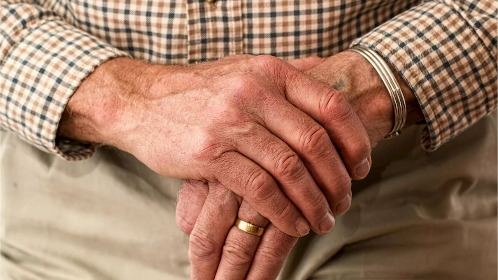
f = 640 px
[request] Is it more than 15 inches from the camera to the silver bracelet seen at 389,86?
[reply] yes
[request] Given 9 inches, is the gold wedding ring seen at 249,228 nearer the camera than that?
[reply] no
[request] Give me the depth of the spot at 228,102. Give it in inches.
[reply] 17.4
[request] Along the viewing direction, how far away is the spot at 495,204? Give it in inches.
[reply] 20.2
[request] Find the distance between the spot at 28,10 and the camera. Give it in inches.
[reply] 20.7
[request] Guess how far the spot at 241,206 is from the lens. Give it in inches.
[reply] 18.2
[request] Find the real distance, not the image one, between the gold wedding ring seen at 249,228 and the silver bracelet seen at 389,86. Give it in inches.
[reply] 5.8
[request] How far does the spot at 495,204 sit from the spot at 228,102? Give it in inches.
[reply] 9.4
